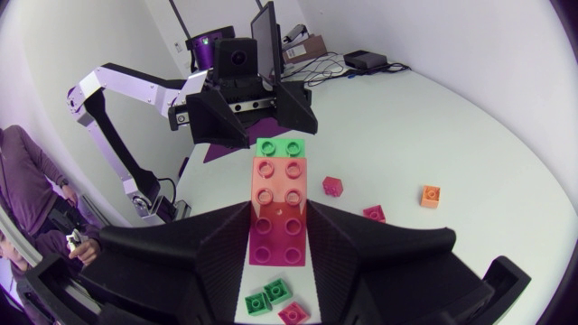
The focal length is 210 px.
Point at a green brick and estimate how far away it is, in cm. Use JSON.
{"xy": [285, 148], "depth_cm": 13.1}
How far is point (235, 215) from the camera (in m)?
0.083
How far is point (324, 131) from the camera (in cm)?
57.4
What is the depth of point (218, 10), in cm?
207.4
